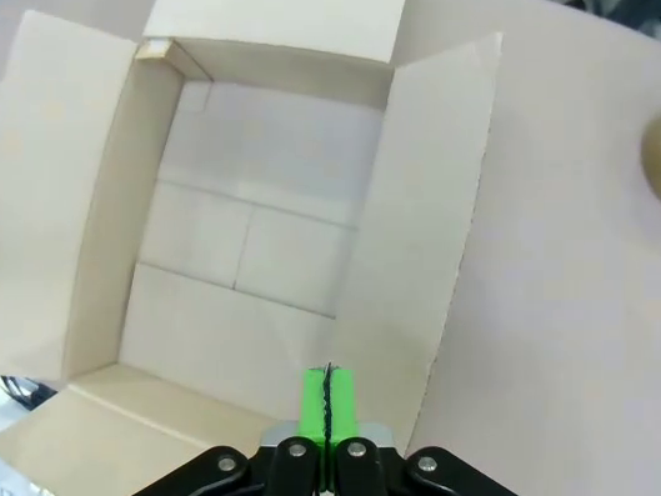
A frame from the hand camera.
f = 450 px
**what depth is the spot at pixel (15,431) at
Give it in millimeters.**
300 mm

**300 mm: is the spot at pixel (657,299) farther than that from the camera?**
yes

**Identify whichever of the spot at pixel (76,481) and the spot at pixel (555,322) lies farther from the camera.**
the spot at pixel (555,322)

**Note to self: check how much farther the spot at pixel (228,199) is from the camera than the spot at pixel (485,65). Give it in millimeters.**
226 mm

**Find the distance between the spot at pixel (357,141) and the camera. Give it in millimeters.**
450 mm

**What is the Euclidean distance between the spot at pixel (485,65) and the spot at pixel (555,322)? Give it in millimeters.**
282 mm

